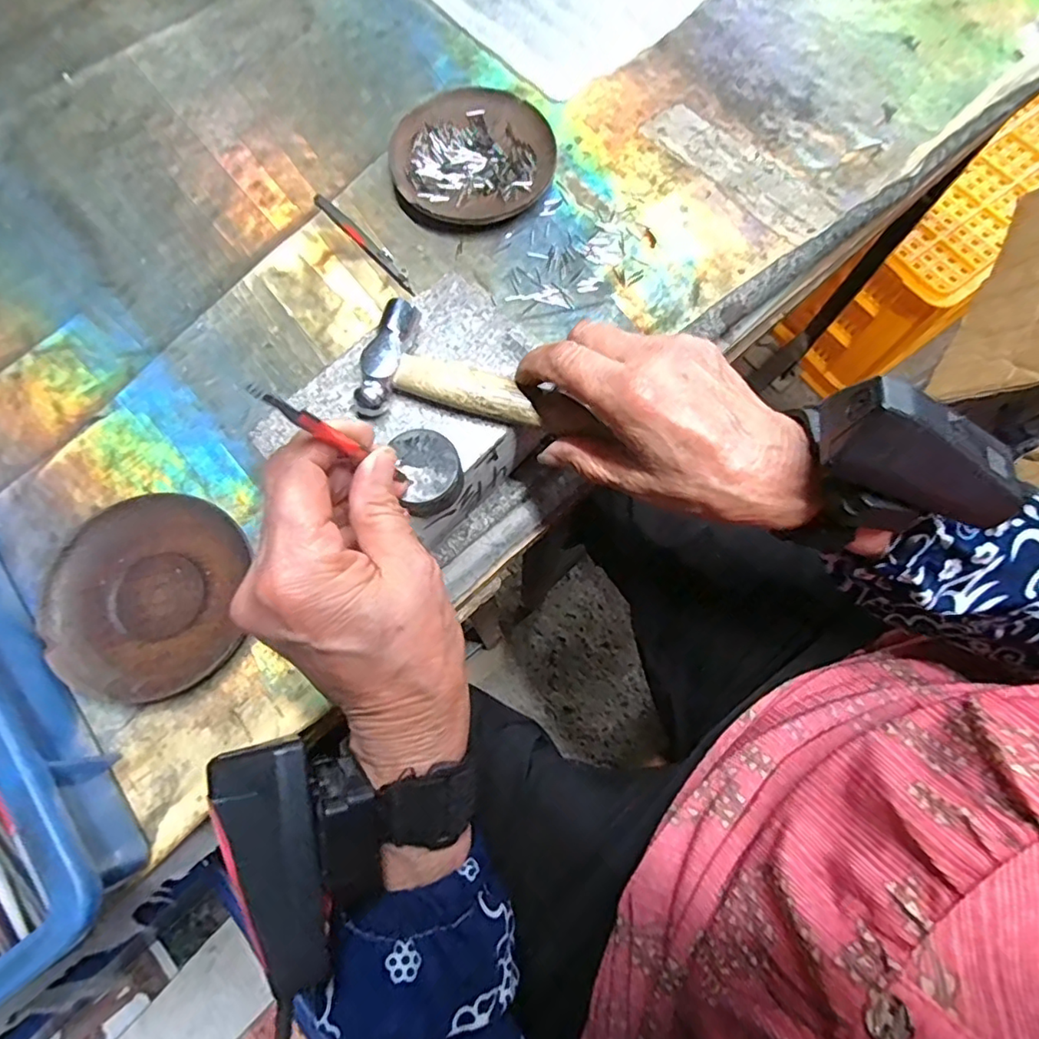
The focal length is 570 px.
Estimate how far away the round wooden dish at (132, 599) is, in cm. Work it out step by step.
Edge pixels: (40, 635), (245, 635)
Actual size ≈ 11.6 cm
Apparent size = 245 − 40 = 205 px
Depth = focal length × actual size / apparent size = 570 × 11.6 / 205 = 32.3 cm
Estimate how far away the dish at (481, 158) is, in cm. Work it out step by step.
Edge pixels: (388, 158), (556, 158)
Actual size ≈ 12.1 cm
Apparent size = 556 − 388 = 168 px
Depth = focal length × actual size / apparent size = 570 × 12.1 / 168 = 41.1 cm
